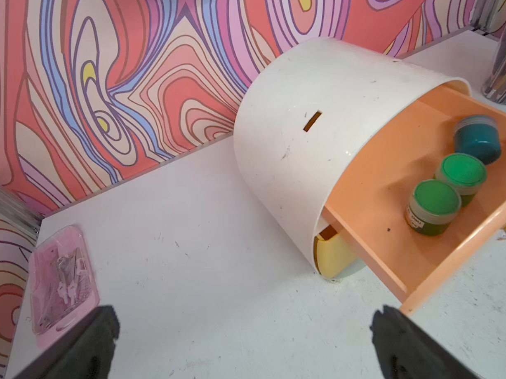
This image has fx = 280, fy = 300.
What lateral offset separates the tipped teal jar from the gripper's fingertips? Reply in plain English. 22.0 centimeters to the right, approximately.
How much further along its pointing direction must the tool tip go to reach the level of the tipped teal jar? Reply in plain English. Something like 17.7 centimeters.
